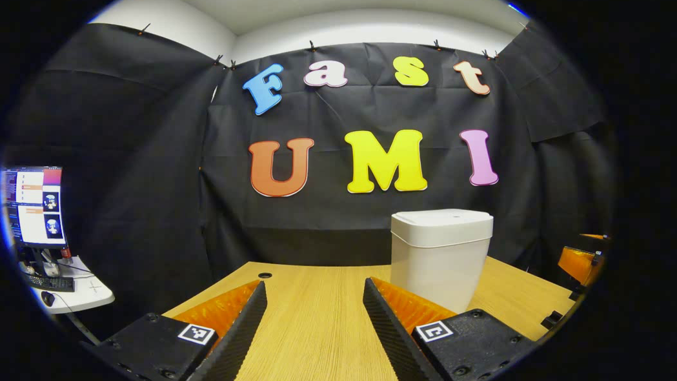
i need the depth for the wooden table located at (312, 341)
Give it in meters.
0.309 meters
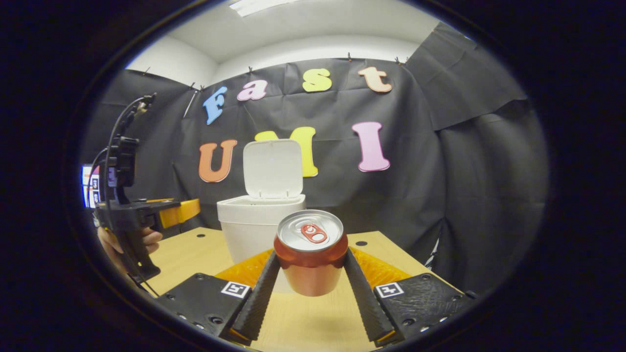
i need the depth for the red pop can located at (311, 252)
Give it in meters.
0.097 meters
